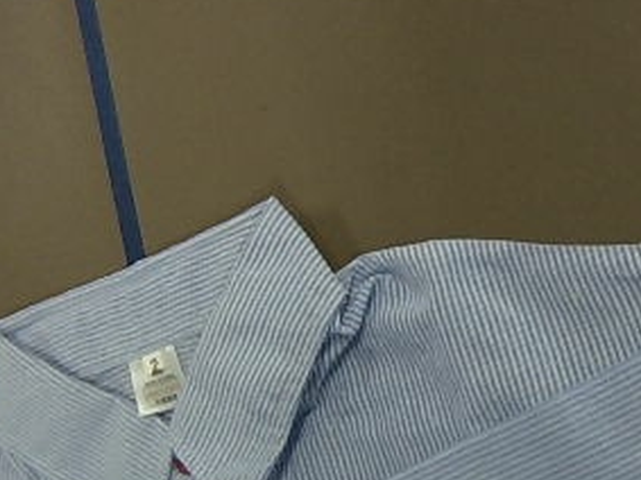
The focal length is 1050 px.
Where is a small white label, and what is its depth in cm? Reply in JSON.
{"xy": [159, 370], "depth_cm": 43.2}
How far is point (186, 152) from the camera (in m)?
0.421
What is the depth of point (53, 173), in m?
0.448
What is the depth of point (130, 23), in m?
0.427
